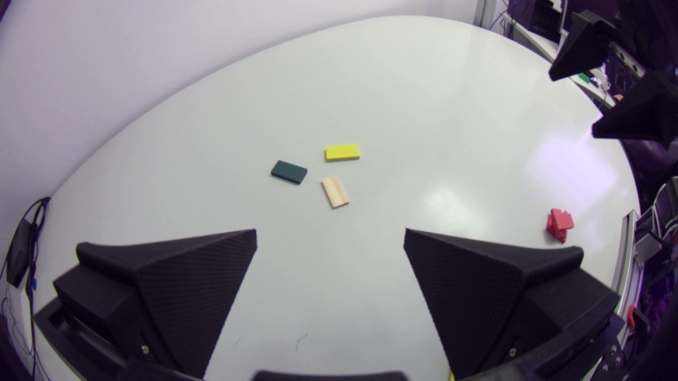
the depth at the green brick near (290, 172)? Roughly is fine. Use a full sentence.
The distance from the camera to the green brick near (290, 172) is 0.29 metres.
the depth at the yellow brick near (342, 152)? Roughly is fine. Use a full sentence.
The distance from the camera to the yellow brick near (342, 152) is 0.31 metres.
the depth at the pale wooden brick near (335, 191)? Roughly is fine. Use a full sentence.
The distance from the camera to the pale wooden brick near (335, 191) is 0.27 metres.
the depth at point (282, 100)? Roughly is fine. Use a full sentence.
The distance from the camera to point (282, 100) is 0.39 metres.
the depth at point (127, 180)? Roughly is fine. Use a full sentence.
The distance from the camera to point (127, 180) is 0.32 metres.
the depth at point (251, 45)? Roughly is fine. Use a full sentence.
The distance from the camera to point (251, 45) is 0.52 metres.
